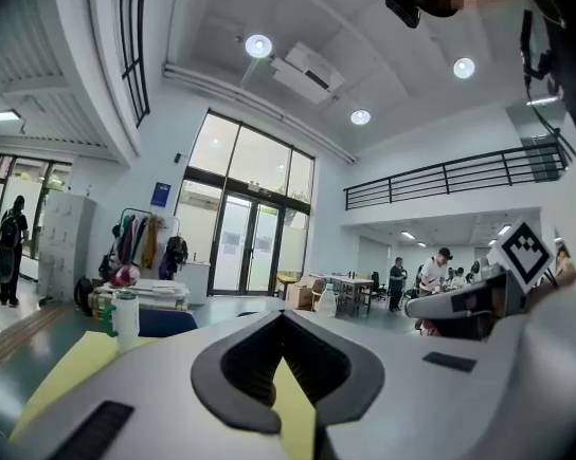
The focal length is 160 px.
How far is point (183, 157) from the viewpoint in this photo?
8.964 feet

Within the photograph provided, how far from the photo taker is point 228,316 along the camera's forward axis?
7.641 feet

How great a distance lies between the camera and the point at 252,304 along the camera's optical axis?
311.9 centimetres

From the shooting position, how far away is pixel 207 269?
2694 mm

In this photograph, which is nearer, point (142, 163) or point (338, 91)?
point (142, 163)

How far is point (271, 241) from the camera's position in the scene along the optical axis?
4.07 meters

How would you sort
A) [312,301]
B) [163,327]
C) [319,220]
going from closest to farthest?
1. [163,327]
2. [312,301]
3. [319,220]

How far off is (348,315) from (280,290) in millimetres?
1735

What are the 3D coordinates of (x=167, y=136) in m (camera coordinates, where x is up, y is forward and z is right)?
(1.955, 2.523, -2.450)

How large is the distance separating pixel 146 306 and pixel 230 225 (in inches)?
93.08

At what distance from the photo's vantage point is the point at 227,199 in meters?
3.48

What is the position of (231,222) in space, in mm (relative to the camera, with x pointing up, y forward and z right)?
(174, 3510, -1293)

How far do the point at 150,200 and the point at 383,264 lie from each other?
27.222ft

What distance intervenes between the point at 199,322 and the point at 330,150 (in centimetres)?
550.0

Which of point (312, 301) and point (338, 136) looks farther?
point (338, 136)

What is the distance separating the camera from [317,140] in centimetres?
440.4

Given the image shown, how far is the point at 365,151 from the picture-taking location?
4992mm

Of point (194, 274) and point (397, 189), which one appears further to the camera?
point (397, 189)

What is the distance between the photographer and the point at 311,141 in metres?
4.62

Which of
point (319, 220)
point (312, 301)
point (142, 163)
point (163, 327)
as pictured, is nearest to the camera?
point (163, 327)

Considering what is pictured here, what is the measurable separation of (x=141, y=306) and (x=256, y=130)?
462.6cm

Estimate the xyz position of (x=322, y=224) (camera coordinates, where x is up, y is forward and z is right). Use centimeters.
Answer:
(15.6, 461.0, 100.4)

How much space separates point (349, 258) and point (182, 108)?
6.36m
